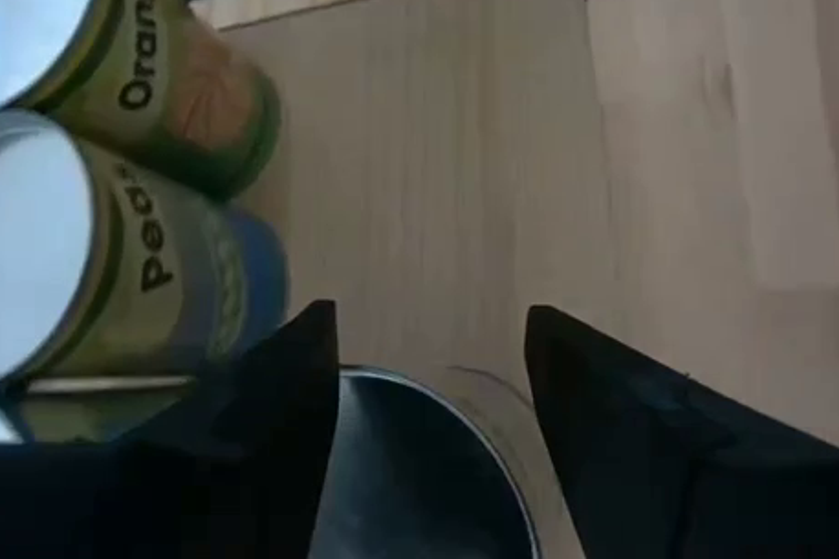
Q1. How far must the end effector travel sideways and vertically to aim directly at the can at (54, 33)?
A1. Left by 9.4 centimeters, up by 5.2 centimeters.

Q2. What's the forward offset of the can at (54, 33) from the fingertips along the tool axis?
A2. 5.7 centimeters.

